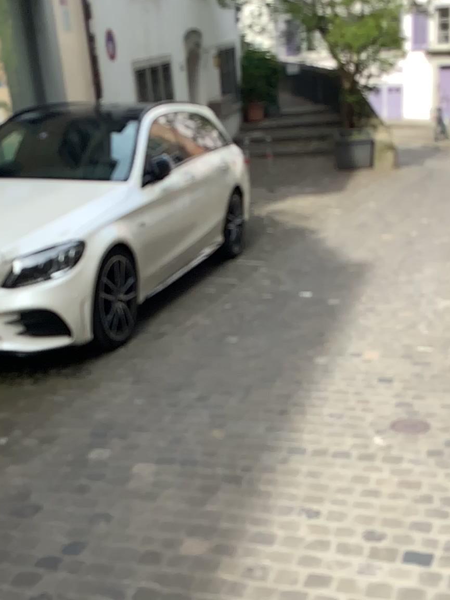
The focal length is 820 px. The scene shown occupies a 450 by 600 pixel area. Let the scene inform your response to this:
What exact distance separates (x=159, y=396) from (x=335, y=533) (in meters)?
1.64

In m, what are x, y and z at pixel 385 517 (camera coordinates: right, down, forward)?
(0.58, 0.78, 2.92)

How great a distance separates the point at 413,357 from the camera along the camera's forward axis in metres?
4.62

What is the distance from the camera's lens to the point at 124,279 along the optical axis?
16.4 feet

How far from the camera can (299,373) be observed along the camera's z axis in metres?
4.47

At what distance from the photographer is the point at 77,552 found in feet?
9.33

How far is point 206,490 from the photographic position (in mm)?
3232

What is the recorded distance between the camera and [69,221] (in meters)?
4.96

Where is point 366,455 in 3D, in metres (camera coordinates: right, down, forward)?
(0.59, 0.65, 3.43)

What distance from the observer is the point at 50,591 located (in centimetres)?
262

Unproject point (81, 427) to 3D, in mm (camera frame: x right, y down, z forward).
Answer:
(-692, 617, 3960)

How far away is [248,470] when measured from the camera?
3372 millimetres

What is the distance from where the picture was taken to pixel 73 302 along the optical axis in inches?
184
